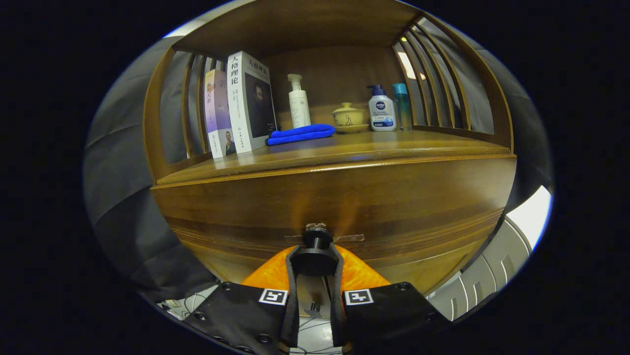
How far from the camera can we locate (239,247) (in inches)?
6.39

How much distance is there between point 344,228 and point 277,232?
64 mm

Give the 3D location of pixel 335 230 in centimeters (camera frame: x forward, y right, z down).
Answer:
(13.8, 1.5, 4.8)

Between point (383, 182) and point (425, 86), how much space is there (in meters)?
0.359

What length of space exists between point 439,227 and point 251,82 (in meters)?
0.417

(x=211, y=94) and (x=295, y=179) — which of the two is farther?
(x=211, y=94)

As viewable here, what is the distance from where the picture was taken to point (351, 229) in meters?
0.136

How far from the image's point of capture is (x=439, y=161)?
0.330 feet

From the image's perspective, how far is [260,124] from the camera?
11.93 inches

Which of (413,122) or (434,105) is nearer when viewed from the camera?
(434,105)

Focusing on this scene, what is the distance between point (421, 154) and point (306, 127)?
23.5 cm

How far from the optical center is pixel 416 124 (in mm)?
356

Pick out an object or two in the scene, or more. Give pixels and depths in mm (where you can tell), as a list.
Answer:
- folded blue cloth (301, 133): 296 mm
- wooden cabinet (344, 197): 124 mm
- countertop (393, 142)
- white pump bottle (299, 102): 321 mm
- slim teal bottle (402, 105): 290 mm
- small lidded ceramic bowl (348, 117): 311 mm

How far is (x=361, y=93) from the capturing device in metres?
0.380

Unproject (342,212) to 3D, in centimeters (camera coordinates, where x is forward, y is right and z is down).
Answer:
(13.0, 2.0, 2.7)

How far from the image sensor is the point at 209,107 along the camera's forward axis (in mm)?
232

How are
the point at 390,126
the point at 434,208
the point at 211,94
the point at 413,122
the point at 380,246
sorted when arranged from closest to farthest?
1. the point at 434,208
2. the point at 380,246
3. the point at 211,94
4. the point at 390,126
5. the point at 413,122

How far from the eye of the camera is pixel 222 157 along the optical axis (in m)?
0.278
